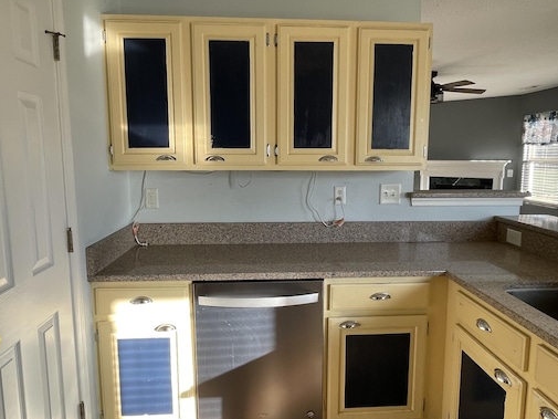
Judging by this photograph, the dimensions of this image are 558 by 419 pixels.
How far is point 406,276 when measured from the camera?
171cm

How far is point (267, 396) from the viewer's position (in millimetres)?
1764

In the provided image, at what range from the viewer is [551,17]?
248 cm

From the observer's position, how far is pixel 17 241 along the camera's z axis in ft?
3.93

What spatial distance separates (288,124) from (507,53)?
288 centimetres

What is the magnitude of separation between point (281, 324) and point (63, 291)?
903mm

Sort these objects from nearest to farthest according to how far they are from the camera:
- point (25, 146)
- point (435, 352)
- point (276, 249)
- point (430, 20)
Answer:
point (25, 146), point (435, 352), point (276, 249), point (430, 20)

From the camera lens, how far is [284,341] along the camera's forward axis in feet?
5.63

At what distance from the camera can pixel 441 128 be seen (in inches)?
256

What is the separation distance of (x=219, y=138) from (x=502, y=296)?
4.67ft

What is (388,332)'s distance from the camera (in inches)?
68.6

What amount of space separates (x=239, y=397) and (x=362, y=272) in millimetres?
831

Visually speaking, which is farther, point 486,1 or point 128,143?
point 486,1

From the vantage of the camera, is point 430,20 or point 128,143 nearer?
point 128,143

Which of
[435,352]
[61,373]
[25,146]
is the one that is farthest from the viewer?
[435,352]

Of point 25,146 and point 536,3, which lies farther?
point 536,3

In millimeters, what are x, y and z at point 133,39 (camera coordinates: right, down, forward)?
(-699, -818, 1794)

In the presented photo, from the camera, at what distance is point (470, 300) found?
5.02ft

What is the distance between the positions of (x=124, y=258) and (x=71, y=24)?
3.54 feet

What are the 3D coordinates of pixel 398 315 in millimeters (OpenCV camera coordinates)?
(565, 502, 1736)

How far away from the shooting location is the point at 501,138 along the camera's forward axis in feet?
21.1

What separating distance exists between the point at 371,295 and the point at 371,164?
0.67m

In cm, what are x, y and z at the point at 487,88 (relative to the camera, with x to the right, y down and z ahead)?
(316, -182, 547)
